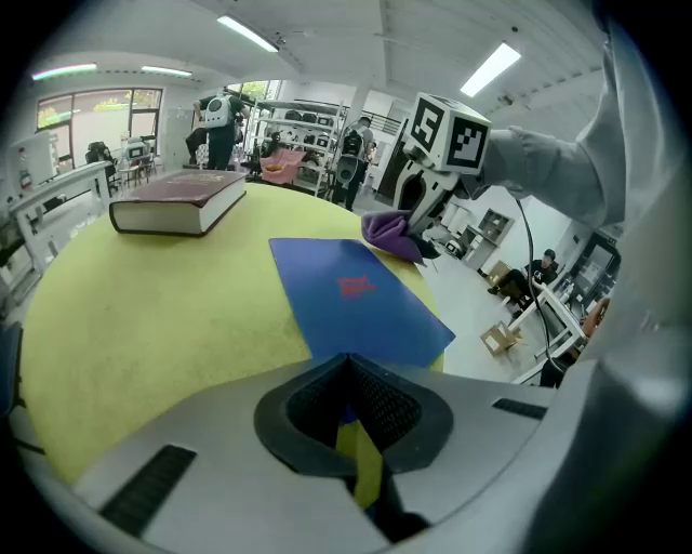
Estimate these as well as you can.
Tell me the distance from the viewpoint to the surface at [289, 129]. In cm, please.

About 287.3 centimeters from the camera.

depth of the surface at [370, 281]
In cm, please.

The surface at [370, 281] sits about 20.0 centimeters away.

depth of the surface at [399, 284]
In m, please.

I'd say 0.218 meters.

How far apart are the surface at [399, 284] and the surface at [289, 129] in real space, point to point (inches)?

176.1 inches

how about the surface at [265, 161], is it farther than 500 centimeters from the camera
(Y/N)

N.

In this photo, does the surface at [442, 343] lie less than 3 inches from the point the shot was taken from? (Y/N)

N.

